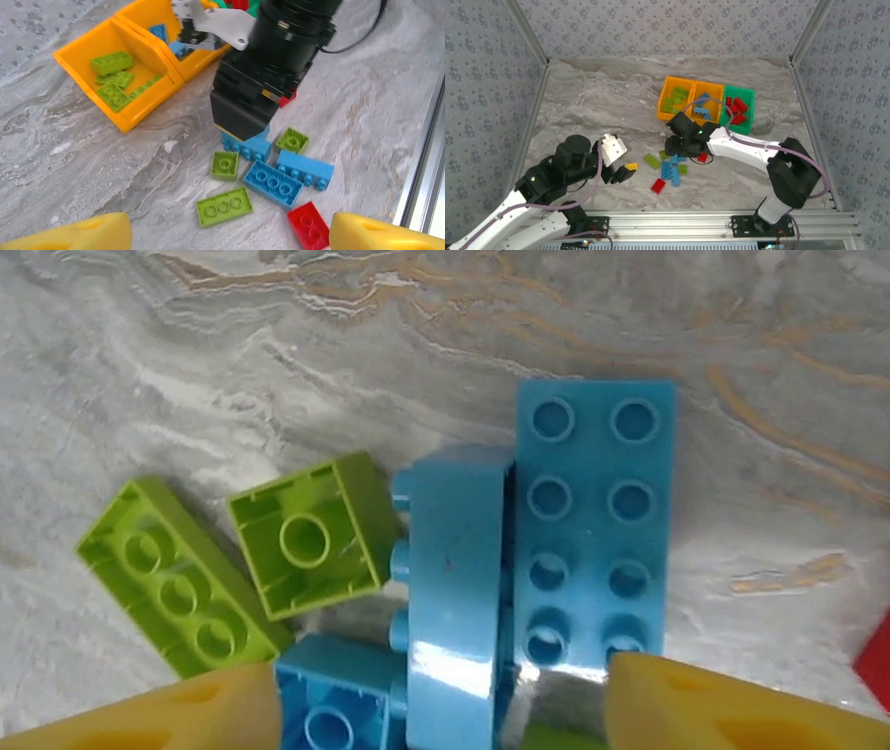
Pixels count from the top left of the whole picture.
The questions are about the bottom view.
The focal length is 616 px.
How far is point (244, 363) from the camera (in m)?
0.167
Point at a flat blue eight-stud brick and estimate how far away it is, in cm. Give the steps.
Location: (590, 533)
Opposite edges: (586, 678), (597, 380)
Apparent size = √((597 - 586)² + (678 - 380)²) = 298 px
Actual size ≈ 6.4 cm
Depth = focal length · actual size / apparent size = 616 · 6.4 / 298 = 13.2 cm
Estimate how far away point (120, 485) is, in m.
0.185
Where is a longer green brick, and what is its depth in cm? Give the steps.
Location: (181, 581)
Opposite edges: (137, 624), (224, 550)
Apparent size = √((224 - 137)² + (624 - 550)²) = 114 px
Actual size ≈ 3.4 cm
Depth = focal length · actual size / apparent size = 616 · 3.4 / 114 = 18.4 cm
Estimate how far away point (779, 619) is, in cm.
13.7
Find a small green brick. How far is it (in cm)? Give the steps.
Location: (307, 533)
Opposite edges: (300, 472), (345, 600)
Apparent size = √((345 - 300)² + (600 - 472)²) = 136 px
Actual size ≈ 3.1 cm
Depth = focal length · actual size / apparent size = 616 · 3.1 / 136 = 14.0 cm
